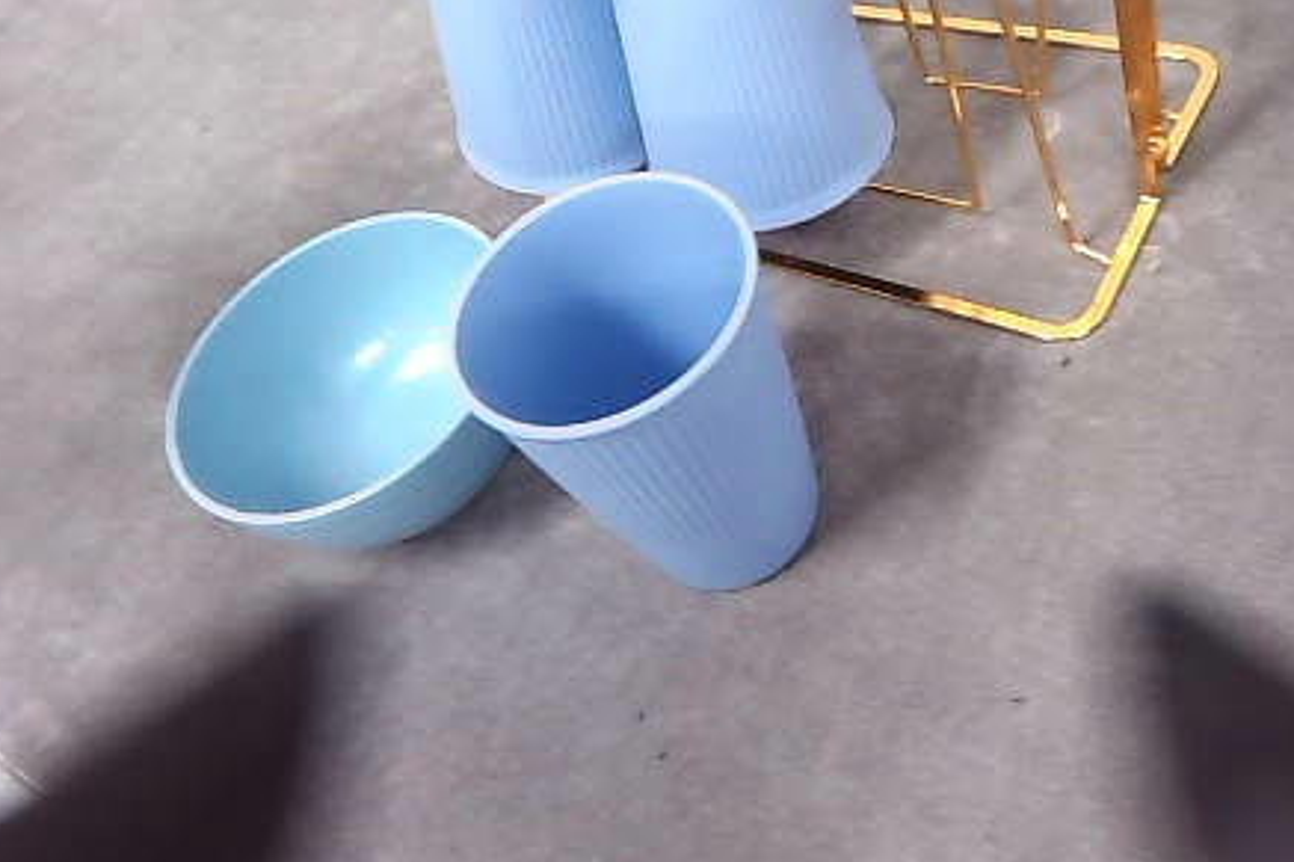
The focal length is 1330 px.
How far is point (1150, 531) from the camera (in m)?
0.360
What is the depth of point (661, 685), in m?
0.378
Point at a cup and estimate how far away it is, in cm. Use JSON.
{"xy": [614, 330], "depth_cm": 37.1}
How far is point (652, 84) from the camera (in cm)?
39.5
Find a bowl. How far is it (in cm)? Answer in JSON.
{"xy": [318, 428], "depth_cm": 46.2}
